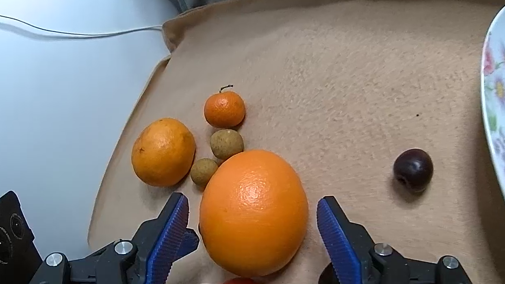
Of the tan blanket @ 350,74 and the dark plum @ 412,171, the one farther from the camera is the tan blanket.
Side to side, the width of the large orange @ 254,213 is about 0.06 m.
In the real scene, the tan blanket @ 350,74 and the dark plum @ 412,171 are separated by 0.09 m, point to point.
